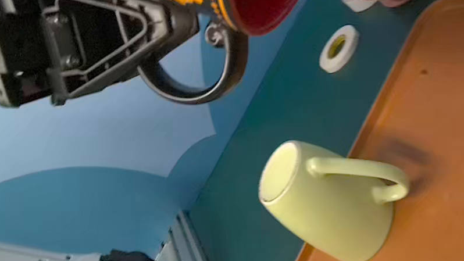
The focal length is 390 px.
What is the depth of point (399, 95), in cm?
42.4
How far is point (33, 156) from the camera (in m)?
0.702
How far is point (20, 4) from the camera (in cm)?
20.6
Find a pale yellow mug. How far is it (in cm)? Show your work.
Location: (330, 200)
Endpoints: (266, 164), (391, 225)
Size in pixels = √((391 - 266)² + (225 - 164)²) = 139 px
Actual size ≈ 12.2 cm
Depth = focal length × actual size / size in pixels = 390 × 12.2 / 139 = 34.2 cm
